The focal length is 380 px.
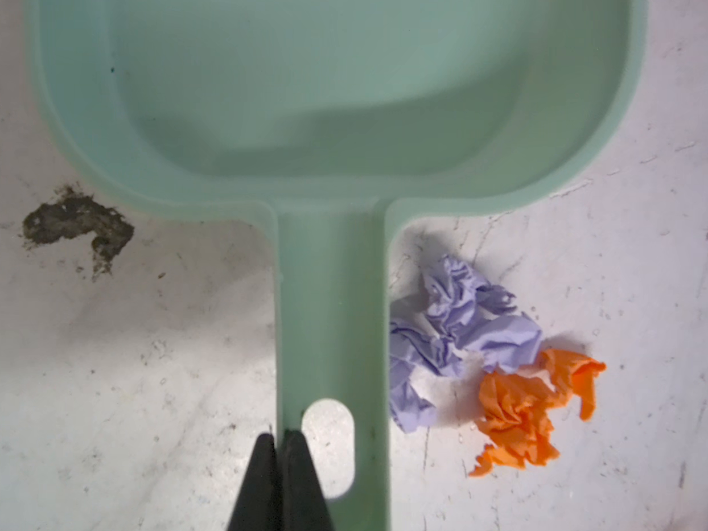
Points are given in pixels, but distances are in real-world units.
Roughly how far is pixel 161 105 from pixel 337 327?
0.264 ft

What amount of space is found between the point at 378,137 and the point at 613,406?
14.3 centimetres

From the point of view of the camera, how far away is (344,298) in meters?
0.09

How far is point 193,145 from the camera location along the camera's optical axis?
0.11 m

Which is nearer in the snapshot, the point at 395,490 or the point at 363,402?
the point at 363,402

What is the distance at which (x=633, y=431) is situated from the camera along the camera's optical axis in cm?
18.6

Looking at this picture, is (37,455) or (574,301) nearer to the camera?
(37,455)

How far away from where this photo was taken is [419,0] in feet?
0.38

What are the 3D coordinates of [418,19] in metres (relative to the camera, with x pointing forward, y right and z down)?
(0.117, 0.018, -0.069)

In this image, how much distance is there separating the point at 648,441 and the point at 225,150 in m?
0.20

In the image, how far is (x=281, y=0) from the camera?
10.9 centimetres

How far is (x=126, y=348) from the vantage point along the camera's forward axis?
0.385ft

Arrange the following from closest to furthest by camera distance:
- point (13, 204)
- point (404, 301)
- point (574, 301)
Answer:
point (13, 204) < point (404, 301) < point (574, 301)

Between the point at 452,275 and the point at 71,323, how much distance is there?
125 millimetres

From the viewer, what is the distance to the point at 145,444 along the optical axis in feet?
0.41

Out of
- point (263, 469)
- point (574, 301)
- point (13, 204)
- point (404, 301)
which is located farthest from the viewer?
point (574, 301)

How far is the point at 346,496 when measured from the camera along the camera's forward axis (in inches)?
3.86

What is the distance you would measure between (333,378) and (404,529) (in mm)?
98

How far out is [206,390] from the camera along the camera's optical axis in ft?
0.42

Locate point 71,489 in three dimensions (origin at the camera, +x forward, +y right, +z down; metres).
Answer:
(0.120, -0.095, 0.071)

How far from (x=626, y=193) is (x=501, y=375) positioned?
0.08 metres

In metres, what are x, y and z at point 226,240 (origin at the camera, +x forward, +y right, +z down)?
(0.122, -0.043, -0.008)
